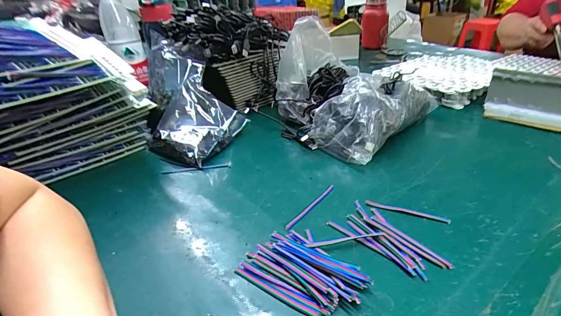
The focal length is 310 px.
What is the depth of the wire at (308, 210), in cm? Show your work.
Opposite edges: (285, 229), (333, 186)
Actual size ≈ 8.0 cm
Apparent size = √((333 - 285)² + (229 - 186)²) = 64 px
Distance = focal length · actual size / apparent size = 310 · 8.0 / 64 = 38.8 cm
